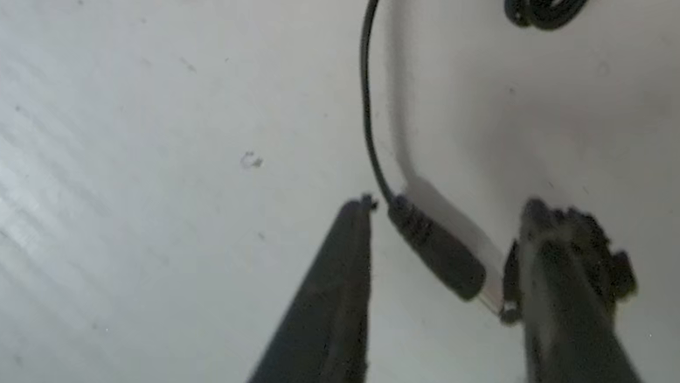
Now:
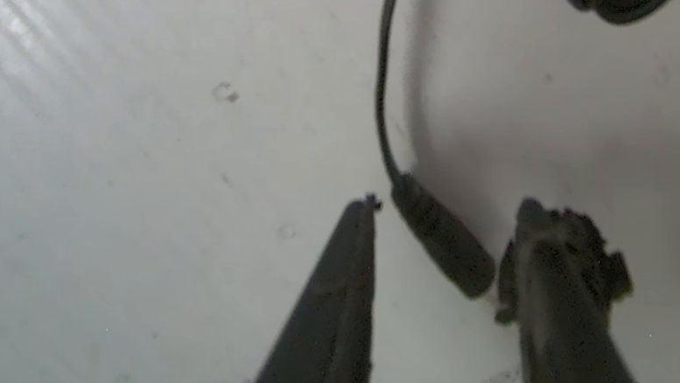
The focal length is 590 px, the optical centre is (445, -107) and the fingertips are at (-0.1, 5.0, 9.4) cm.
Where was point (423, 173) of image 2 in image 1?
[413, 193]
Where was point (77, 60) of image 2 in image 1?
[126, 157]
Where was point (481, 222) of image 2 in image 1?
[469, 233]
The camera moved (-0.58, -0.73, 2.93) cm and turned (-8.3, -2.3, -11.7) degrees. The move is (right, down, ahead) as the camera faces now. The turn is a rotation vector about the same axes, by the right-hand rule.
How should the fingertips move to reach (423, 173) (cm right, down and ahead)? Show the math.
Match in image 1: (413, 193)
Lens distortion: small
With the camera's turn undone = (413, 193) rotated by (8.3, 2.3, 11.7) degrees = (390, 83)
Shift in y = 83 − 173 = -90 px
Pixels from centre = 83 − (-107) = 190 px
Depth = (focal length × move down − pixels from centre × move ahead) / shift = (590 × (-0.73) − 190 × 2.93) / (-90) = (-430.7 − 556.7) / (-90) = -987.4 / (-90) = 11.0 cm
Right of the camera ≈ -0.4 cm
Down from the camera ≈ 4.9 cm
Offset = (right, down, depth) − fingertips = (-0.4, 4.9, 11.0) − (-0.1, 5.0, 9.4) = (-0.3, -0.1, 1.6) cm
Between the fingers? maybe
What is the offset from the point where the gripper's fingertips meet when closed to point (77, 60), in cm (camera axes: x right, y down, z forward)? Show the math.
Match in image 1: (126, 157)
Lens distortion: small, but non-square pixels can throw off triangulation
Depth by eye ≈ 9.8 cm
Right of the camera ≈ -6.1 cm
Down from the camera ≈ 2.6 cm
Offset = (right, down, depth) − fingertips = (-6.1, 2.6, 9.8) − (-0.1, 5.0, 9.4) = (-6.0, -2.4, 0.4) cm
Between the fingers? no
